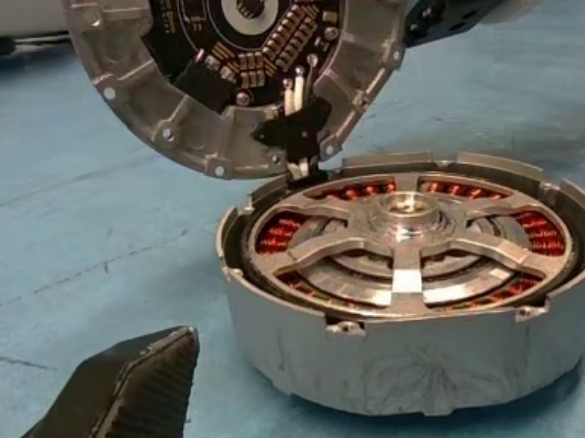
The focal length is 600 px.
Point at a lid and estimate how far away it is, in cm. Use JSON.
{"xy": [243, 50], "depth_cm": 17.0}
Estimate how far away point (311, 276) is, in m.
0.137
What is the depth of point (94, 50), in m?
0.152
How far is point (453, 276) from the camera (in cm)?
13.5
